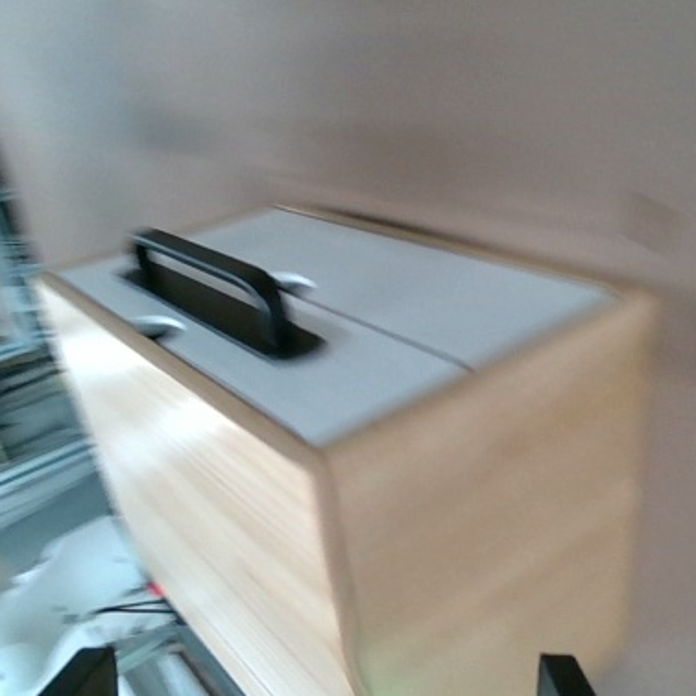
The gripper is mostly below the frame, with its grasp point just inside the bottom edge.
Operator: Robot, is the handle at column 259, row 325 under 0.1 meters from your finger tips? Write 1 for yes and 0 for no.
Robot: 0
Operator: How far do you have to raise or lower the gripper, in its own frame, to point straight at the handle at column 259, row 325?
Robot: up by 0.077 meters
